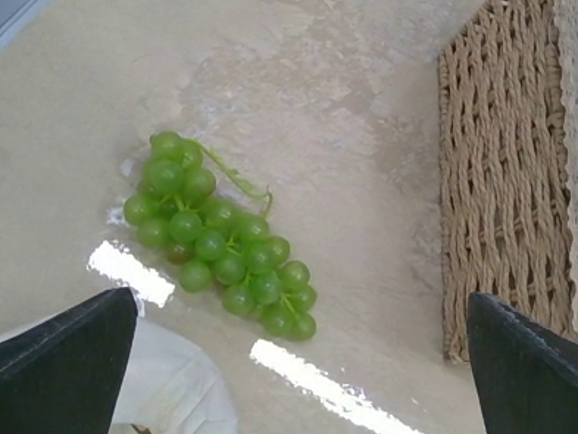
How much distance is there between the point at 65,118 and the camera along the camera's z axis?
0.374 meters

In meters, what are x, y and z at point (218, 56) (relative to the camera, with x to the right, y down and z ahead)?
(-0.050, -0.114, 0.410)

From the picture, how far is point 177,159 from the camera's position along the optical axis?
33.6cm

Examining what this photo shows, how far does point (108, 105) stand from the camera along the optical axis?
38.2cm

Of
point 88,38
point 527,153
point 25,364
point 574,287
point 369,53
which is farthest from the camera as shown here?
point 369,53

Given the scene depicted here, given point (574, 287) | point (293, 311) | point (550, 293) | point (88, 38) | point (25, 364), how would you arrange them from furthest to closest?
point (88, 38)
point (293, 311)
point (550, 293)
point (574, 287)
point (25, 364)

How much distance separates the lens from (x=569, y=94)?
0.922 ft

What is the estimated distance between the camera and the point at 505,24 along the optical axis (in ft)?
1.181

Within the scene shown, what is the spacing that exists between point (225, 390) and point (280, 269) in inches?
4.49

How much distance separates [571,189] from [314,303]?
16.6 cm

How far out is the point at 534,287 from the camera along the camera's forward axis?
30.0 centimetres

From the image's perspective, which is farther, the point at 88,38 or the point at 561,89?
the point at 88,38

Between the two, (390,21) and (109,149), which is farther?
(390,21)

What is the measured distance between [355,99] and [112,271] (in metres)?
0.209

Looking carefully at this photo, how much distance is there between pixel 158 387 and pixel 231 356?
0.421ft

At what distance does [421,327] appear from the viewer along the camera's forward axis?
1.266 ft

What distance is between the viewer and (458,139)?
0.398 meters

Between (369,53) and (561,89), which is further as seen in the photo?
(369,53)

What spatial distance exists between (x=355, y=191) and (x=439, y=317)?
0.343 ft

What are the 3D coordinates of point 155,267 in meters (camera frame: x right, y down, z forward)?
(-0.082, 0.031, 0.359)

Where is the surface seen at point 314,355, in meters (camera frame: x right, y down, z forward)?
(0.016, 0.088, 0.365)

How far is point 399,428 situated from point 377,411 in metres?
0.019

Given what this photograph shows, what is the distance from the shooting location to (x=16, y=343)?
0.353 feet
